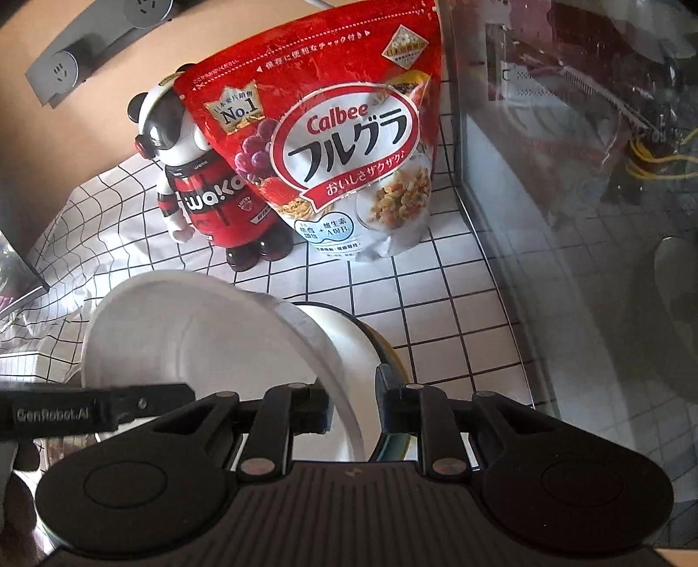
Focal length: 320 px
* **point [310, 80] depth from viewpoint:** 22.5 cm
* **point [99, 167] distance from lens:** 34.1 cm
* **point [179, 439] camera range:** 5.9 cm
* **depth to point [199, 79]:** 19.0 cm
